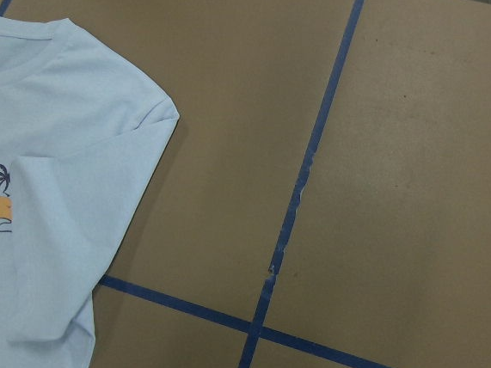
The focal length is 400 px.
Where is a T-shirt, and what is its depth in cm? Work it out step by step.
Position in the image: (88, 124)
Endpoints: (88, 33), (88, 364)
Size in pixels = 364 − 33 = 331 px
True size ≈ 34.9 cm
Depth = focal length × true size / size in pixels = 400 × 34.9 / 331 = 42.2 cm
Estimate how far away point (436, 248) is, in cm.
36.9
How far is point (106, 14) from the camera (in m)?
0.459
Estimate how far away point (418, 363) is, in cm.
34.3
